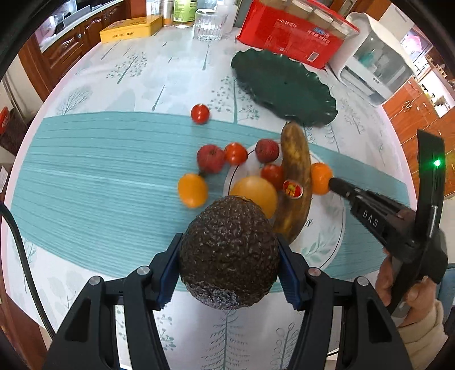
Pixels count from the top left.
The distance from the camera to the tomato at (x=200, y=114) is 8.5 inches.
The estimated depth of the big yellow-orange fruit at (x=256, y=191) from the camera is 6.6 inches.
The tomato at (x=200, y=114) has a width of 1.0 inches.
